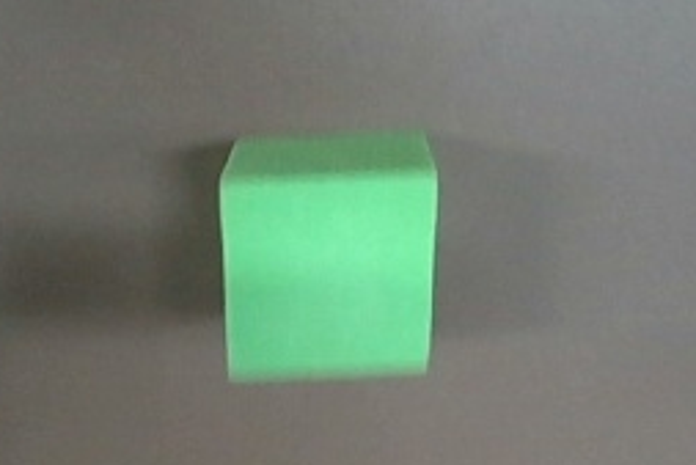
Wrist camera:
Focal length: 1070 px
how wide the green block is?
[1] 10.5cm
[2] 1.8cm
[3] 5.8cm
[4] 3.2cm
3

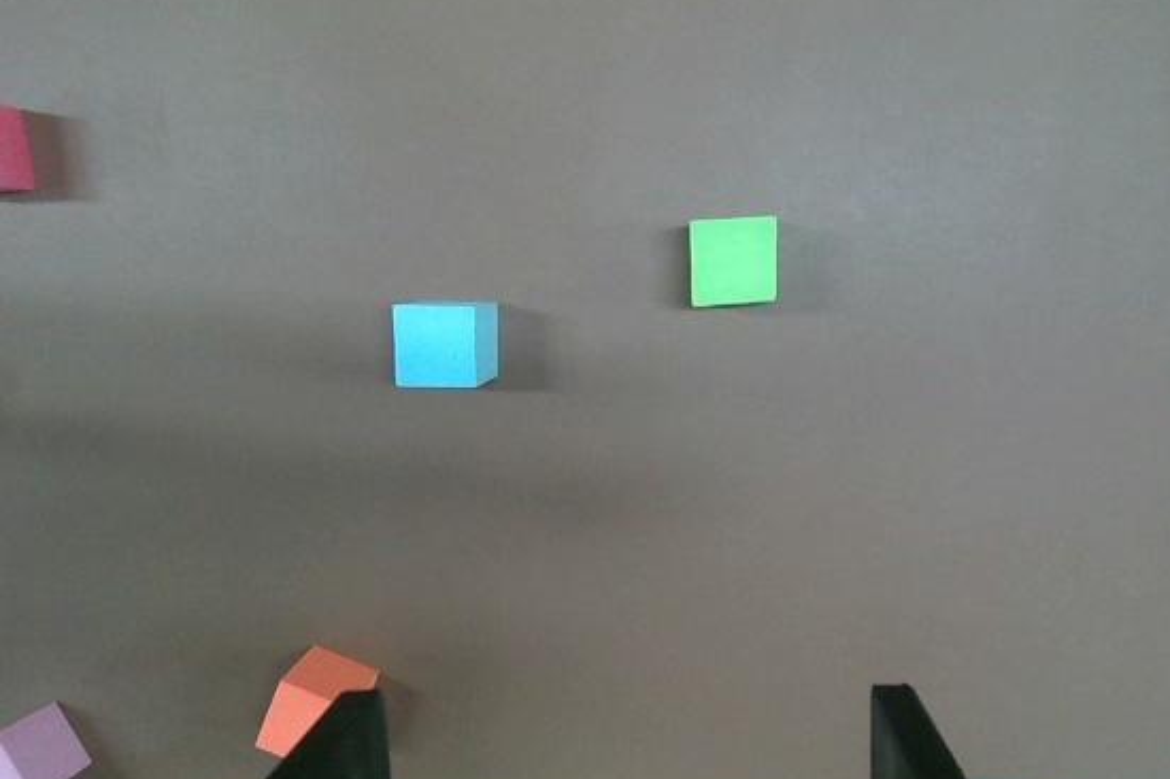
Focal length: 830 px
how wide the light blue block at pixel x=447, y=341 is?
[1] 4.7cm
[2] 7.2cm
2

